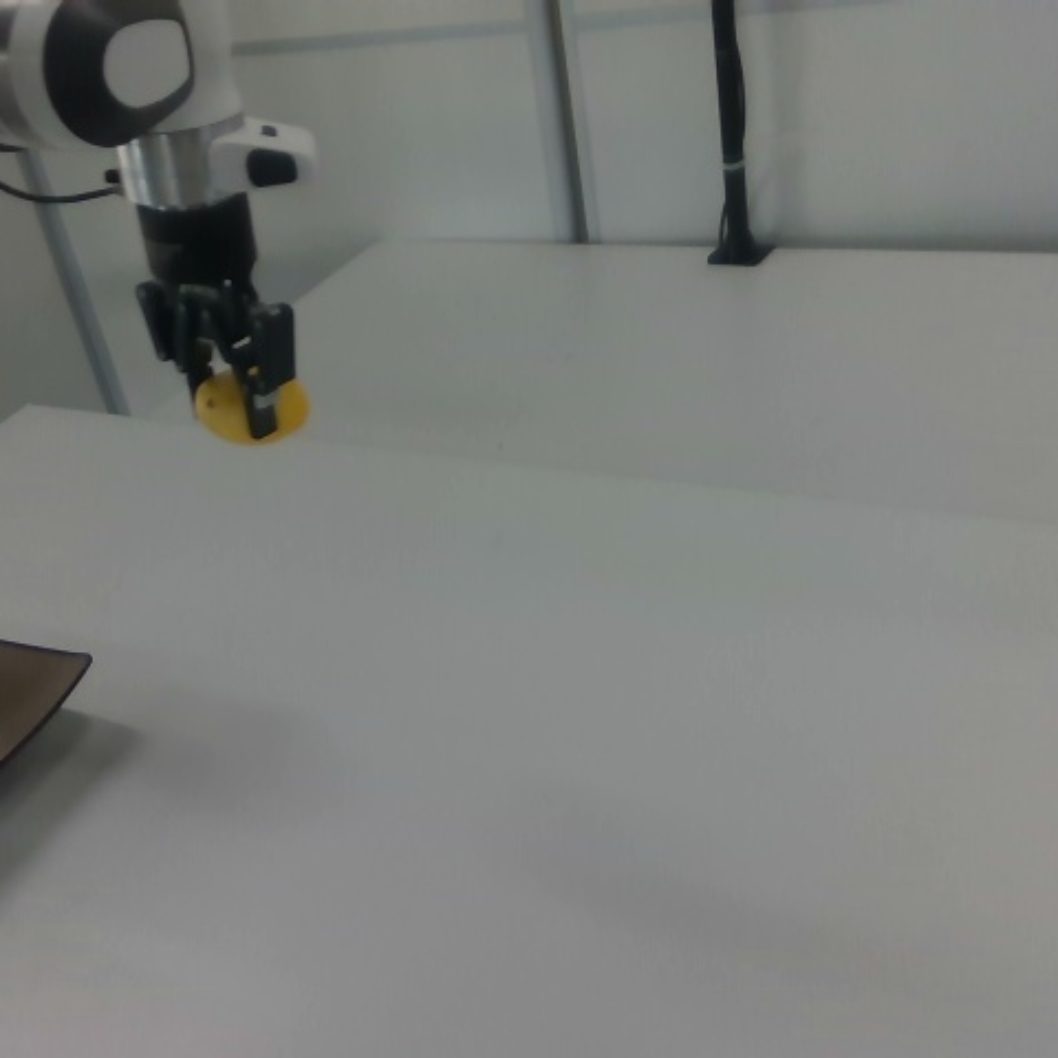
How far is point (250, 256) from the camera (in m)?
0.915
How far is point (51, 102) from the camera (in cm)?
74.7
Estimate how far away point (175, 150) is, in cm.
84.8
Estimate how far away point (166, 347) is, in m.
0.986
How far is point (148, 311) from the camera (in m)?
0.979
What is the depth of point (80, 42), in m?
0.739
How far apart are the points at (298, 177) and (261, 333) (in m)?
0.106
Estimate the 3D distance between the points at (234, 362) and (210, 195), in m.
0.120
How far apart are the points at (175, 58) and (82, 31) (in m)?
0.065
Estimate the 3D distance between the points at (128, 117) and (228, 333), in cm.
19.0
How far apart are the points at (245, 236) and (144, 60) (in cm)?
15.9
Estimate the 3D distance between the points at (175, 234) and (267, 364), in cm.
10.5
